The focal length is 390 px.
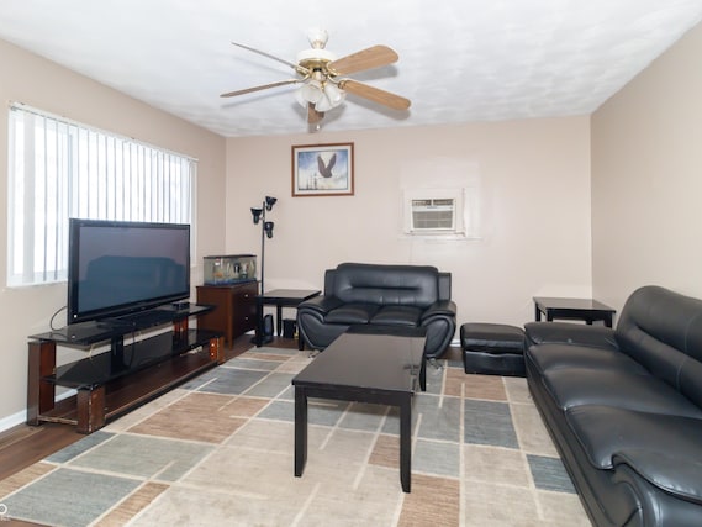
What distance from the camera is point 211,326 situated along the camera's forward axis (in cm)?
452

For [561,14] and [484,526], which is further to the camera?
[561,14]

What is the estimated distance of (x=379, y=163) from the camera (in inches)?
189

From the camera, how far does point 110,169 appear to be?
351 centimetres

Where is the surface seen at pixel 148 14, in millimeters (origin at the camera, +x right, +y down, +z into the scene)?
(-1218, -1507, 2389)

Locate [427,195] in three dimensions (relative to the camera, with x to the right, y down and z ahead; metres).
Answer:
(0.93, -0.82, 4.63)

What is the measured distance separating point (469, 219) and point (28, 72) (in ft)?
13.6

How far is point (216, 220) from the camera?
202 inches

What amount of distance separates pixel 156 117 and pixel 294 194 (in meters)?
1.73

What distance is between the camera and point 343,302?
4465 mm

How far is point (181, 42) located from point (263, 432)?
2.71m

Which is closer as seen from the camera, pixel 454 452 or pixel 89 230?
pixel 454 452

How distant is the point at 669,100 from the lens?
2.63m

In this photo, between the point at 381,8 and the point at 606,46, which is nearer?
the point at 381,8

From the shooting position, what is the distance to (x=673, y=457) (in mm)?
1223

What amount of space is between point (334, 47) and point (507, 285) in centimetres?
317

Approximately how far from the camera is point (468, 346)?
11.8 ft

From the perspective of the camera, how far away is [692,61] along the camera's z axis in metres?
2.37

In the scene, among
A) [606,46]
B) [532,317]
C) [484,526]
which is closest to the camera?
[484,526]

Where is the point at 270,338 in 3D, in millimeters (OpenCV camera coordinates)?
(-978, 927, 4799)

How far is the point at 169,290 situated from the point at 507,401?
3144mm

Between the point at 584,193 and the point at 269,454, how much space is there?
13.5 ft

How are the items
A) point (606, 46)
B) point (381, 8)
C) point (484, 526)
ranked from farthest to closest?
1. point (606, 46)
2. point (381, 8)
3. point (484, 526)
